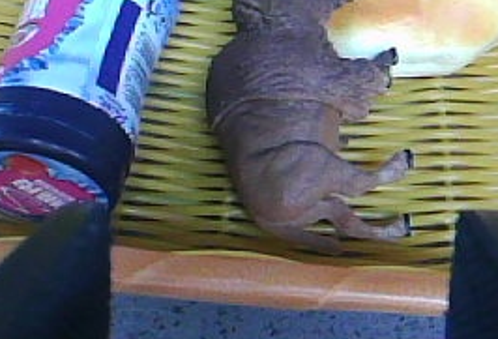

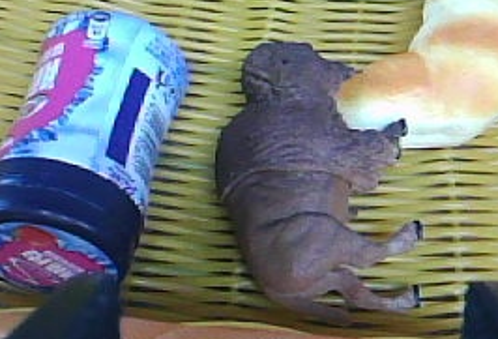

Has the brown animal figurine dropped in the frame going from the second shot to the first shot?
no

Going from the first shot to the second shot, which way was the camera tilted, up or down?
up

